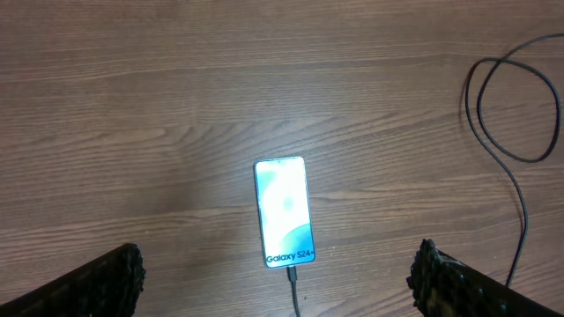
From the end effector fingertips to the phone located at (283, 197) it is 0.33m.
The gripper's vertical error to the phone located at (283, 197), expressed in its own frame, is 0.17m down.
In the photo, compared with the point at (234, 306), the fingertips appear higher.
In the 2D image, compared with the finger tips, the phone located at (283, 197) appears higher.
